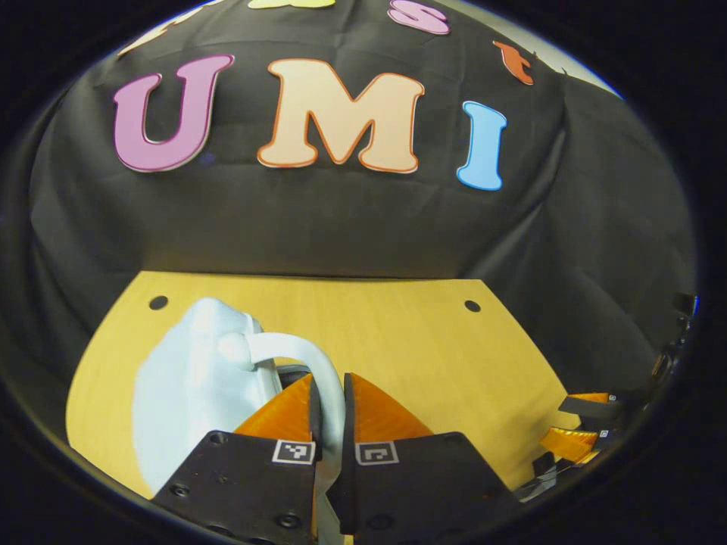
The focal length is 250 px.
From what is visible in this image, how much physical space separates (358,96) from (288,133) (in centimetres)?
16.2

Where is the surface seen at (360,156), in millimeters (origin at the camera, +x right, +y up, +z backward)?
(-1, 268, -441)

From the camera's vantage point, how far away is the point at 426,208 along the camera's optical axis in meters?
0.57

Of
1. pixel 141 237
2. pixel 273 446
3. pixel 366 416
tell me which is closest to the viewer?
pixel 273 446

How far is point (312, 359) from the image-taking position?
12.4cm

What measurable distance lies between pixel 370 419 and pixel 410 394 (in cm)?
35.7

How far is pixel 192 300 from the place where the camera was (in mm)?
464

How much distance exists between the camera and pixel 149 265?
1.497 ft

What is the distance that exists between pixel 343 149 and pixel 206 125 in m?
0.28

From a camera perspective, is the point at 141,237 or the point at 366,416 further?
the point at 141,237

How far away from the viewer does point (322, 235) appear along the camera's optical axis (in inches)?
21.52

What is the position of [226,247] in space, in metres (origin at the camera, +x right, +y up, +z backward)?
(-0.320, 0.070, -0.499)

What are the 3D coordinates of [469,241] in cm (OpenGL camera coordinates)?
(32.5, 10.6, -68.8)

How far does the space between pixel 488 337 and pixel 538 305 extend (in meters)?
0.46

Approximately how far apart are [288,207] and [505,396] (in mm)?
657

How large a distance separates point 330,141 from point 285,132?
90mm

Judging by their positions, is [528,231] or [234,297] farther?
[528,231]

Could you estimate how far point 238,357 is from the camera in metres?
0.13

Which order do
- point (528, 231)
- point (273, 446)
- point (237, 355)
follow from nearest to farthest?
point (273, 446) < point (237, 355) < point (528, 231)

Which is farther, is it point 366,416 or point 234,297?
point 234,297

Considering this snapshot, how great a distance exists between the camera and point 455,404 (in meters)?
0.37

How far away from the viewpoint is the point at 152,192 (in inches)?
13.58

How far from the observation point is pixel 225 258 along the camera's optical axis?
51.7 cm
